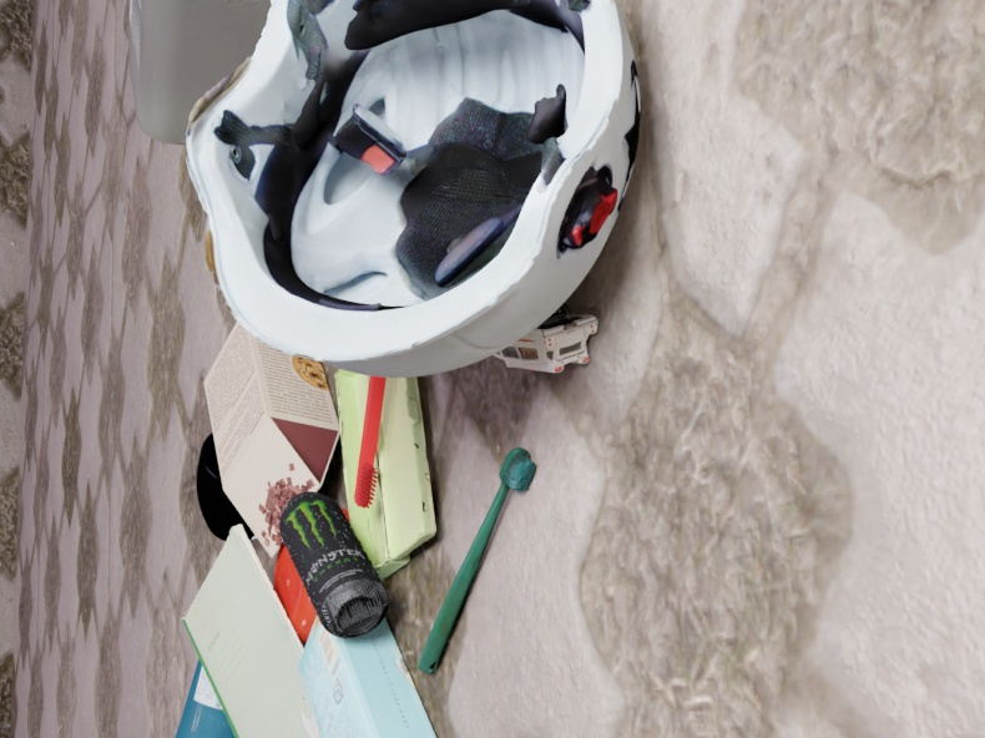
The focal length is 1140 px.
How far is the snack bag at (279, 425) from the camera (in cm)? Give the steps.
Edges: (267, 346), (268, 553)
Actual size across the view ≈ 18.2 cm
Apparent size = √((268 − 267)² + (553 − 346)²) = 207 px
Distance from the camera = focal length × actual size ÷ apparent size = 1140 × 18.2 ÷ 207 = 100.2 cm
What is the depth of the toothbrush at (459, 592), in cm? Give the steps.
Edges: (527, 450), (430, 674)
Actual size across the view ≈ 16.0 cm
Apparent size = √((527 − 430)² + (674 − 450)²) = 244 px
Distance from the camera = focal length × actual size ÷ apparent size = 1140 × 16.0 ÷ 244 = 74.8 cm
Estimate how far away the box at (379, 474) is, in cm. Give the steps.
Edges: (360, 373), (386, 578)
Actual size across the view ≈ 15.7 cm
Apparent size = √((386 − 360)² + (578 − 373)²) = 207 px
Distance from the camera = focal length × actual size ÷ apparent size = 1140 × 15.7 ÷ 207 = 86.5 cm
